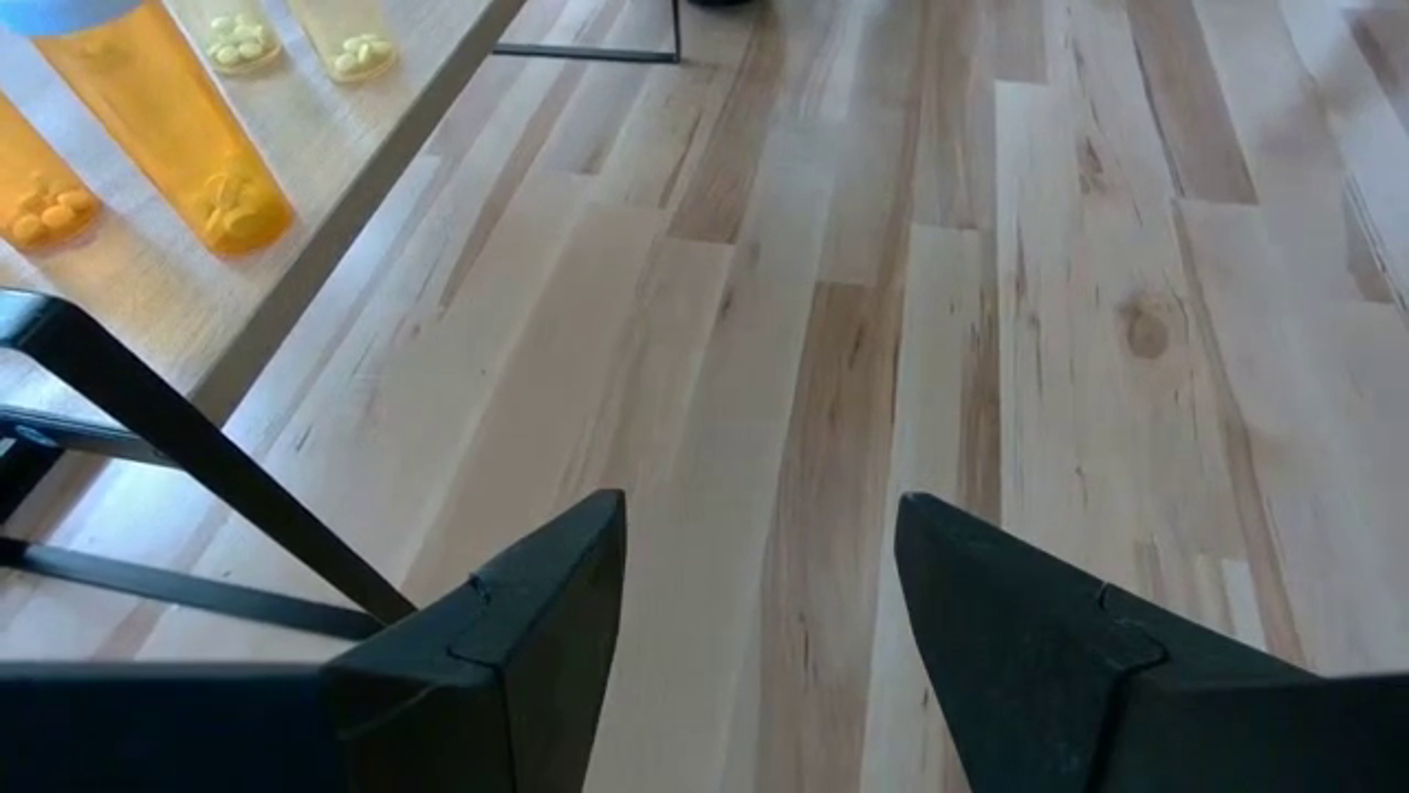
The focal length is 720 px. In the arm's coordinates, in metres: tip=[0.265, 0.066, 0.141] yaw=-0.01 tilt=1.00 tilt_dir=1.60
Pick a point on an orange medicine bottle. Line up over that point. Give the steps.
Orange medicine bottle: at (111, 42)
Going straight down, the gripper lands at: (773, 751)
Error right in the image ≈ -0.128 m
Error up in the image ≈ 0.093 m
Image right, in the arm's axes = (cos(yaw), sin(yaw)) = (cos(-0.01), sin(-0.01)) = (1.000, -0.010)
Image up, in the arm's axes = (-sin(yaw), cos(yaw)) = (0.010, 1.000)
Move = error right × image right + error up × image up = -0.128 × (1.000, -0.010) + 0.093 × (0.010, 1.000) = (-0.127, 0.094) m
Target = tip + move = (0.265, 0.066) + (-0.127, 0.094) = (0.138, 0.160) m
Distance to move = √((-0.127)² + 0.094²) = 0.158 m
Lined up before the move (within 0.02 m)? 0.158 ≥ 0.02, so no
